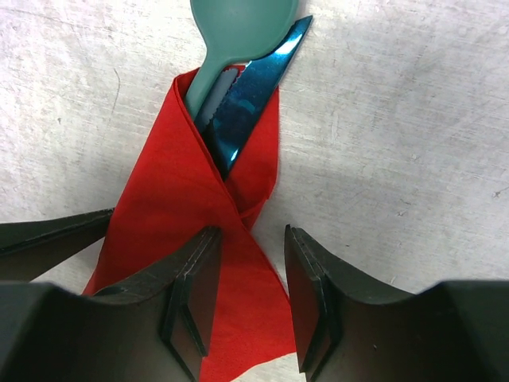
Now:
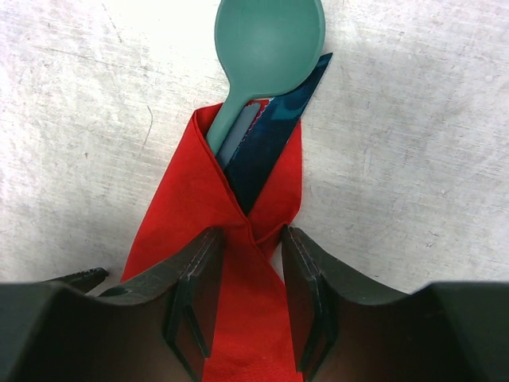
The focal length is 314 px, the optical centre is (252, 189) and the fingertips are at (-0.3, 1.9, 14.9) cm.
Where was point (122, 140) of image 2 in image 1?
[92, 105]
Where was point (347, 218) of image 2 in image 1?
[315, 185]
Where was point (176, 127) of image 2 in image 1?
[142, 91]
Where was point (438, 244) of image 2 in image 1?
[410, 213]
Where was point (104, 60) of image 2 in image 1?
[69, 21]
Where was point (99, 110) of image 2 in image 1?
[68, 74]
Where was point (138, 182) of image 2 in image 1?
[110, 148]
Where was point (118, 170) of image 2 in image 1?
[90, 136]
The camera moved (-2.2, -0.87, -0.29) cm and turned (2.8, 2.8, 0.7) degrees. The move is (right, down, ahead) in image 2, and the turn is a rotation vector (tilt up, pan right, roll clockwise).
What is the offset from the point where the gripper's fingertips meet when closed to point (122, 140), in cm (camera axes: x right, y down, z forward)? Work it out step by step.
Match in image 1: (92, 105)
Lens distortion: small
Corrected for the turn = (92, 105) rotated by (-2.8, -2.8, -0.7) degrees = (73, 121)
Parallax in x = 73 - 122 = -49 px
Pixels from centre = 73 - 252 = -179 px
Depth = (focal length * move right - pixels from centre * move ahead) / parallax = (314 * (-2.2) - (-179) * (-0.29)) / (-49) = (-690.8 - 51.91) / (-49) = -742.71 / (-49) = 15.2 cm
Right of the camera = (x - centre x) * depth / focal length = (122 - 252) * 15.2 / 314 = -6.3 cm
Down from the camera = (y - centre y) * depth / focal length = (140 - 189) * 15.2 / 314 = -2.4 cm
Offset = (right, down, depth) - fingertips = (-6.3, -2.4, 15.2) - (-0.3, 1.9, 14.9) = (-6.0, -4.3, 0.3) cm
Is that point where the fingertips would close? no
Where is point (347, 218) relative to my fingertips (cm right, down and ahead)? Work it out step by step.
Match in image 1: (315, 185)
Lens distortion: small
Corrected for the turn = (315, 185) rotated by (-2.8, -2.8, -0.7) degrees = (299, 200)
Parallax in x = 299 - 347 = -48 px
Pixels from centre = 299 - 252 = 47 px
Depth = (focal length * move right - pixels from centre * move ahead) / parallax = (314 * (-2.2) - 47 * (-0.29)) / (-48) = (-690.8 - (-13.63)) / (-48) = -677.17 / (-48) = 14.1 cm
Right of the camera = (x - centre x) * depth / focal length = (347 - 252) * 14.1 / 314 = 4.3 cm
Down from the camera = (y - centre y) * depth / focal length = (218 - 189) * 14.1 / 314 = 1.3 cm
Offset = (right, down, depth) - fingertips = (4.3, 1.3, 14.1) - (-0.3, 1.9, 14.9) = (4.6, -0.6, -0.8) cm
Is that point where the fingertips would close? maybe
